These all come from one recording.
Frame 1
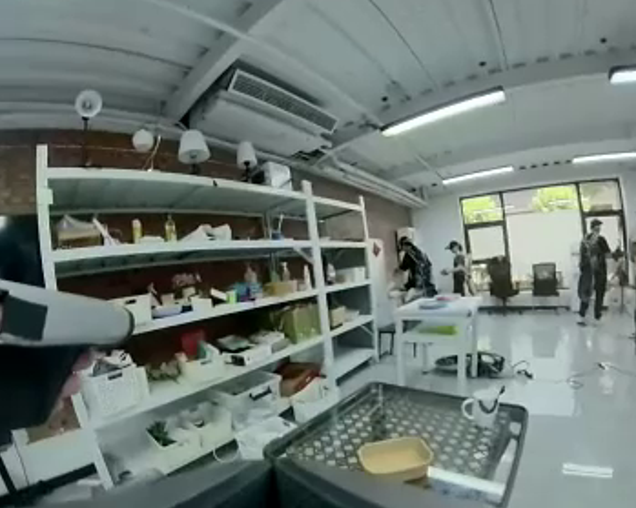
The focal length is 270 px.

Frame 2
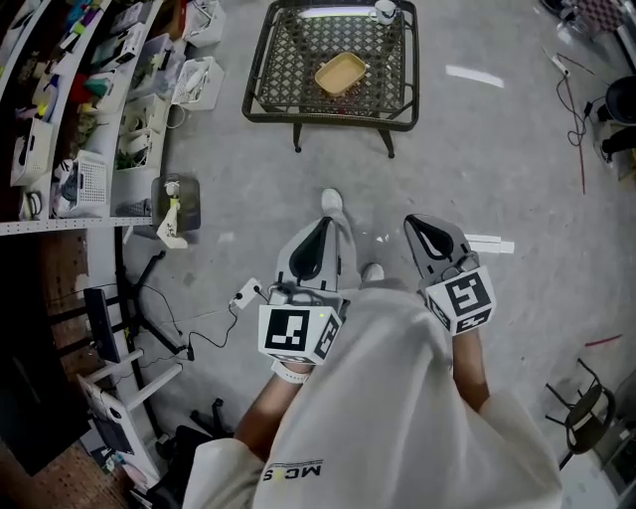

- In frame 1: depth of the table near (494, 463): 53 cm.
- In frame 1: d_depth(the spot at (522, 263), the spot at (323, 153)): 185 cm.
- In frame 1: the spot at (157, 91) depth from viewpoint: 210 cm.
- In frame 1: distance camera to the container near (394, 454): 59 cm.
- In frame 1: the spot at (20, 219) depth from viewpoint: 121 cm.
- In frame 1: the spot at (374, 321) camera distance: 324 cm.
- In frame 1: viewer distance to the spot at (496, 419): 69 cm.
